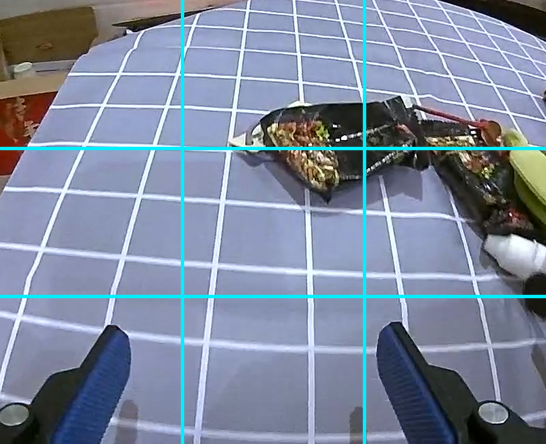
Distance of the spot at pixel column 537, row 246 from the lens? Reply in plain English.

I'd estimate 167 millimeters.

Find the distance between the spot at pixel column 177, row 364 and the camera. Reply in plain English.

Its depth is about 139 millimeters.

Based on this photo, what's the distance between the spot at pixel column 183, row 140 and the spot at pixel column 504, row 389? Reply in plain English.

My estimate is 188 millimeters.

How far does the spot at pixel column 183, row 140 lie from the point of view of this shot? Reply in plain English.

I'd say 207 millimeters.

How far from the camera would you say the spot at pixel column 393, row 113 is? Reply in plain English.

Approximately 206 millimeters.

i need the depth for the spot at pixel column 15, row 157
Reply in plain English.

Maybe 1004 millimeters.

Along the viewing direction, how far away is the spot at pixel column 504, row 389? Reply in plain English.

Around 142 millimeters.

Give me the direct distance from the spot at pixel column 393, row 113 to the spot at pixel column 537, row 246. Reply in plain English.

approx 98 millimeters

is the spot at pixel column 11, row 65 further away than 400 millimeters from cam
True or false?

true

